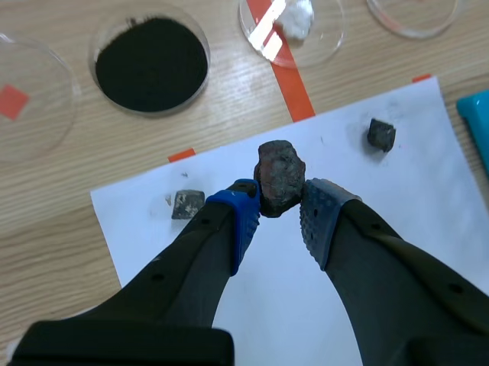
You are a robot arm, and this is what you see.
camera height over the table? about 226 mm
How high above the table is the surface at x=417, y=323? about 157 mm
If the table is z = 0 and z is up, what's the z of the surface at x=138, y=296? about 147 mm
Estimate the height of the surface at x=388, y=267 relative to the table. about 144 mm
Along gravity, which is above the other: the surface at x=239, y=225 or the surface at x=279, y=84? the surface at x=239, y=225
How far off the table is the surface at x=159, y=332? about 168 mm
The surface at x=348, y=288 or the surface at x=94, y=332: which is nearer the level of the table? the surface at x=348, y=288
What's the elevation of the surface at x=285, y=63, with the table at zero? about 0 mm
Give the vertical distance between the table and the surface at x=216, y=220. about 115 mm
